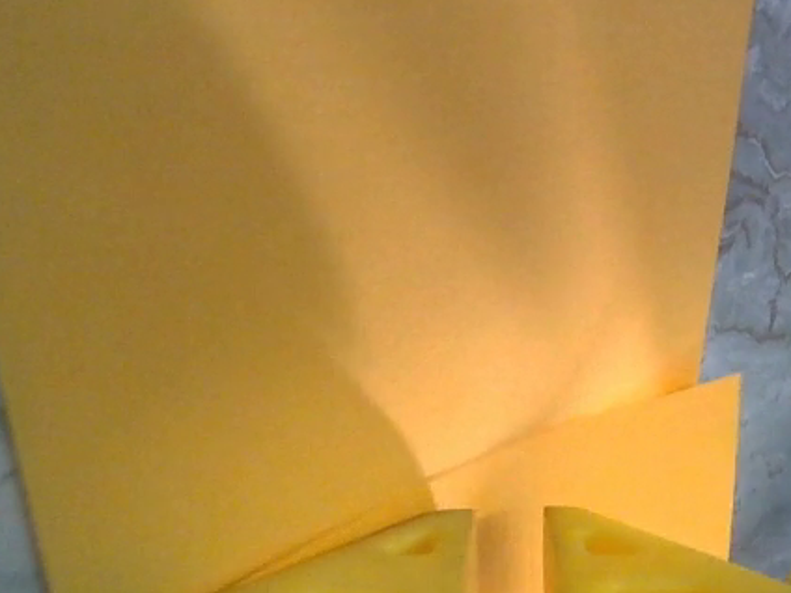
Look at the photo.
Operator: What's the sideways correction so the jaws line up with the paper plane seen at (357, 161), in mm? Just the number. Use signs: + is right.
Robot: -15
